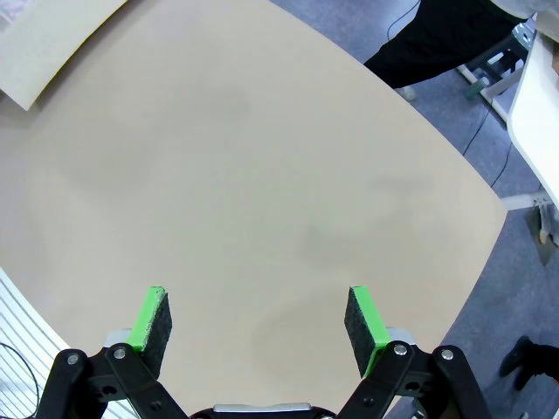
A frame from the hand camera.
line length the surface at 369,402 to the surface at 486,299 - 178.4 cm
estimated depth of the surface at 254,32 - 42.0 cm
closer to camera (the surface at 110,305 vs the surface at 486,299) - the surface at 110,305
